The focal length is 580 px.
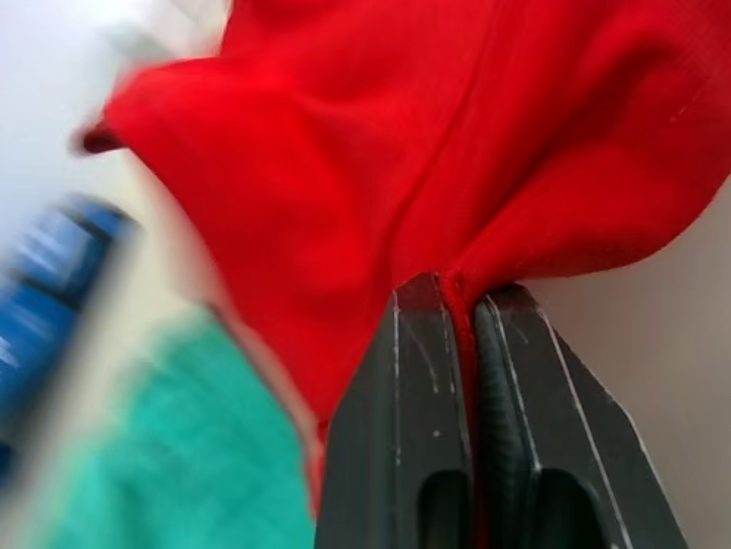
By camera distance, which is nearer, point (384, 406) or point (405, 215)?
point (384, 406)

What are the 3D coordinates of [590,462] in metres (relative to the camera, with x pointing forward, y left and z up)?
(0.059, -0.023, -0.019)

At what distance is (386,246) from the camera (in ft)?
0.413

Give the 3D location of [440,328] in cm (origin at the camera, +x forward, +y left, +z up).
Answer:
(7.1, -0.9, -0.7)

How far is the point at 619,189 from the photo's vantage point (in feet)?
0.295

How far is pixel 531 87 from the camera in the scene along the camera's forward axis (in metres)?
0.088

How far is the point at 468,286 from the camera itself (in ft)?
0.262

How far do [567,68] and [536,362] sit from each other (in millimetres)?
49

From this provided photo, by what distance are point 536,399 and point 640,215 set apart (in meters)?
0.042

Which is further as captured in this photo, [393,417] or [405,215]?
[405,215]

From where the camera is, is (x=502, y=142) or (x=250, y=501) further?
(x=250, y=501)

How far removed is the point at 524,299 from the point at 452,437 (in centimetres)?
2.5

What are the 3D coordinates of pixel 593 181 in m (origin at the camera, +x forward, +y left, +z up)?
(0.090, -0.036, 0.015)

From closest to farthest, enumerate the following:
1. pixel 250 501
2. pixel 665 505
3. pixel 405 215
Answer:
pixel 665 505, pixel 405 215, pixel 250 501

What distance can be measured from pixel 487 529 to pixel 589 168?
0.185ft

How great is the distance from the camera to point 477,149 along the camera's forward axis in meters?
0.091

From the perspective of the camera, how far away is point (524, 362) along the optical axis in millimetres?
67

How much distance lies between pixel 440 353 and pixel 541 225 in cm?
2.8

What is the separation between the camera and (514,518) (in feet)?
0.201

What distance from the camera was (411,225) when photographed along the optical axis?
0.116 meters

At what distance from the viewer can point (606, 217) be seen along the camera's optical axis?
0.087 meters

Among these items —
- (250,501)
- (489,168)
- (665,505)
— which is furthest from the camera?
(250,501)

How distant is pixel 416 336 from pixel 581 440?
0.021m
